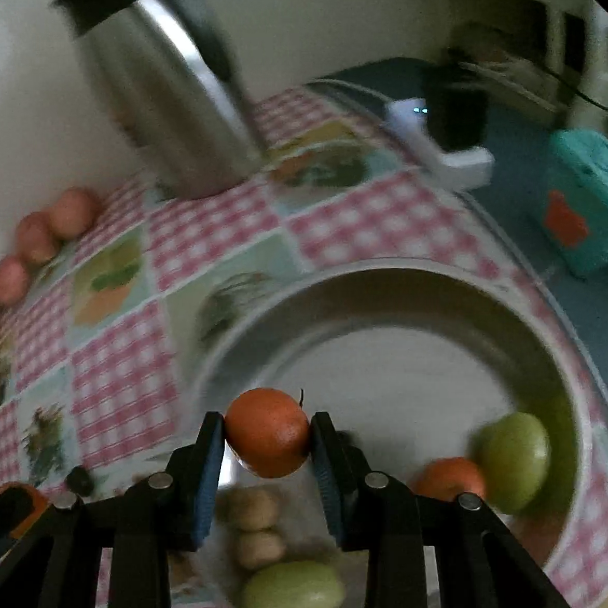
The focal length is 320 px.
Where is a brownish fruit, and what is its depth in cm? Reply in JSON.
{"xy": [266, 426], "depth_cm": 11.0}
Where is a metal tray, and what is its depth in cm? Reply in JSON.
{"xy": [413, 356], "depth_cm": 17.5}
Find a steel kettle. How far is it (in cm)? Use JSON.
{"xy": [182, 94], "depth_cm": 20.0}
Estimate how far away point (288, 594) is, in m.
0.118
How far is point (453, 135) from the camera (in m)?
0.168
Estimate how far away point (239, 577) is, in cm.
14.6
